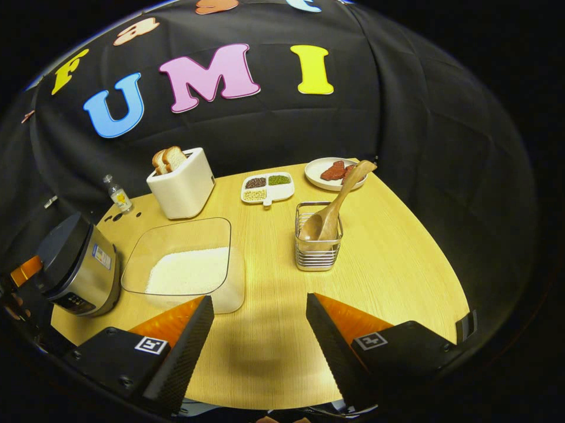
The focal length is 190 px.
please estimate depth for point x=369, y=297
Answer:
10.6 in
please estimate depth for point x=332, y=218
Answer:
11.8 in
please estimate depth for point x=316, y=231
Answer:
12.5 in
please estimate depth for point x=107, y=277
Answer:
9.9 in
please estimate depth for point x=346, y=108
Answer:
27.9 in
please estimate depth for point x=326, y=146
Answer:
32.1 in
